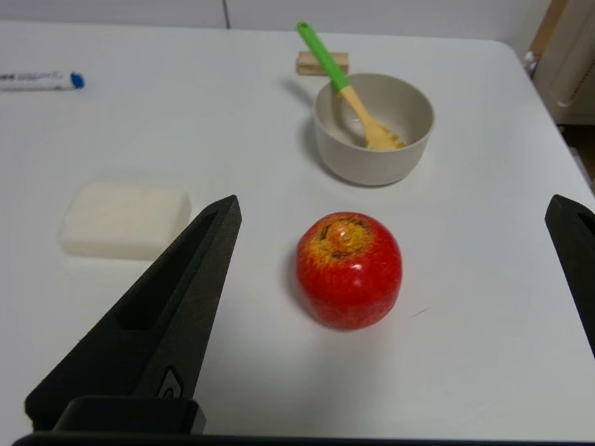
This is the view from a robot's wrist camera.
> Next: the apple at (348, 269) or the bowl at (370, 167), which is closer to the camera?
The apple
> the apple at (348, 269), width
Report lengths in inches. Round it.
3 inches
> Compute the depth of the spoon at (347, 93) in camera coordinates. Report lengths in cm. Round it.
39 centimeters
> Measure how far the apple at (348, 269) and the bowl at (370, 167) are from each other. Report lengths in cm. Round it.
13 centimeters
